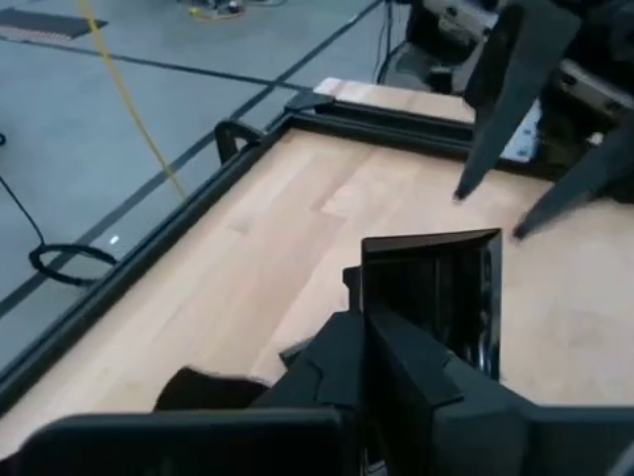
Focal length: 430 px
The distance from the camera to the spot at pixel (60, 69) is 314cm.
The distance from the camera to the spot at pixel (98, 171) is 214cm.
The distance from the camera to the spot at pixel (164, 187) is 201cm.
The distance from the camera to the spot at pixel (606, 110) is 18cm.
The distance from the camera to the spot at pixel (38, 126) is 253cm.
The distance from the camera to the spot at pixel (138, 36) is 357cm.
